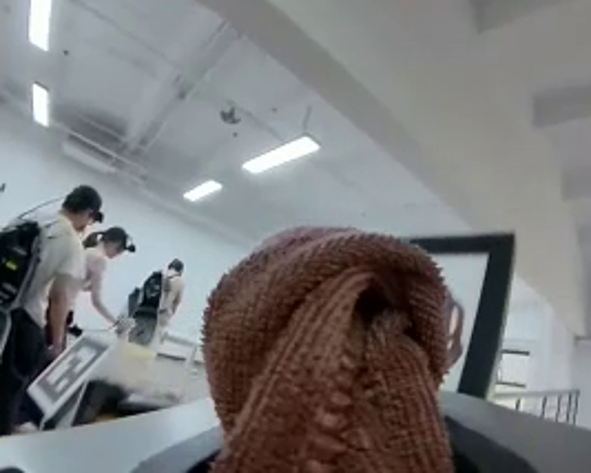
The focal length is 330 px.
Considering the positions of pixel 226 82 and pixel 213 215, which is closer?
pixel 226 82

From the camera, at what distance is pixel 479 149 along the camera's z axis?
205.7 cm

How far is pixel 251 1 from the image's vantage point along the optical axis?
108.3 centimetres

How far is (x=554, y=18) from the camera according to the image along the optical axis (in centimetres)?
190.7

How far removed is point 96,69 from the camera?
13.525 feet

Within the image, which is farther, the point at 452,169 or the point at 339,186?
the point at 339,186

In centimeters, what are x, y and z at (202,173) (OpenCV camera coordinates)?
(-190.1, -126.3, 669.0)

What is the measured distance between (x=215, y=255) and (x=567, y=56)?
733.1 cm

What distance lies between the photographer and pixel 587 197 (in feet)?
11.579

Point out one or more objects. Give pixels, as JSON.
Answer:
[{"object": "cloth", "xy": [337, 405]}]

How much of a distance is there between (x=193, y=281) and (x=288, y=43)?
685.7cm

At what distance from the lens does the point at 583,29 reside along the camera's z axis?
186.2 cm

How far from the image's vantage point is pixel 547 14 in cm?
187.0

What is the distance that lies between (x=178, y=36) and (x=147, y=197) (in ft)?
14.422

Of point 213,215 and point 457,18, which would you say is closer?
point 457,18

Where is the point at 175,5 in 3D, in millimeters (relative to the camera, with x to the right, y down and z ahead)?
(-1220, -2222, 2803)

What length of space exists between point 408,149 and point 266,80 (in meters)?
2.626

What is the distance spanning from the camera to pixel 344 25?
1.277 metres
